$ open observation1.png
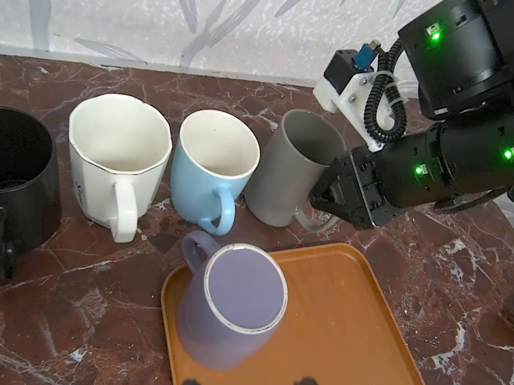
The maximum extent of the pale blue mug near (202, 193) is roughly 117mm.
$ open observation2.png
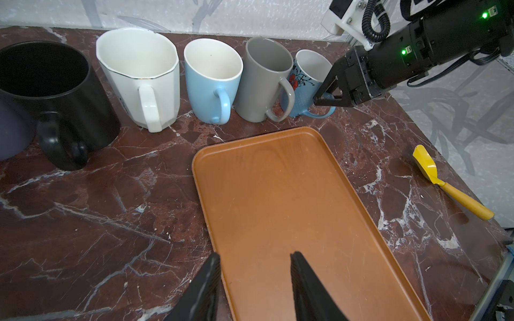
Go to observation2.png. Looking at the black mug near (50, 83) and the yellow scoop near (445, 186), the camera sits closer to the black mug.
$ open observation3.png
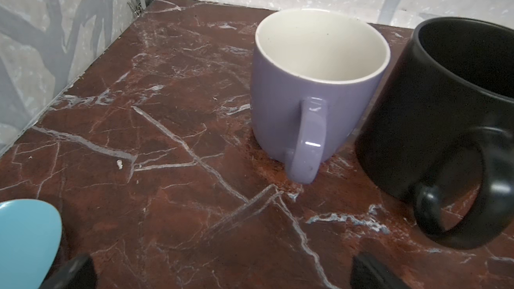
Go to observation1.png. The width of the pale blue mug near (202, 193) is 73mm.
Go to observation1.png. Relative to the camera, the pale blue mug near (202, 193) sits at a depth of 346mm.
